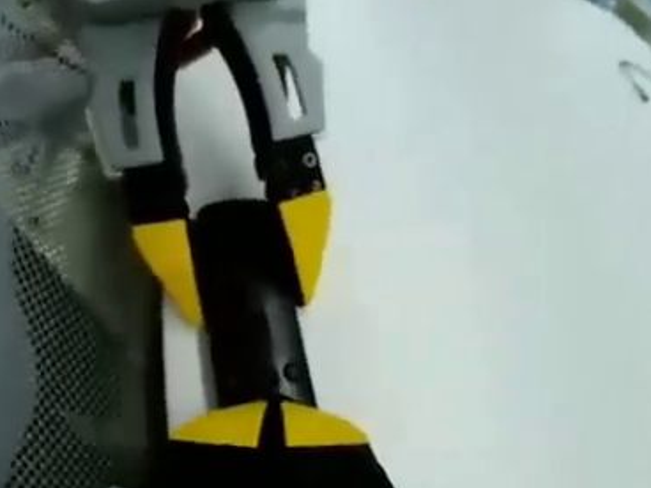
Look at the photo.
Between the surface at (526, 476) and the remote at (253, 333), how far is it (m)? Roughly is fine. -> 0.15 m.
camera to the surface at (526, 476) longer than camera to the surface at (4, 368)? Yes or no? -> Yes.
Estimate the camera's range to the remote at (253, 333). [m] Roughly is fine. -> 0.14 m.
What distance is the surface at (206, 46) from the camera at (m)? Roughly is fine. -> 0.14 m.
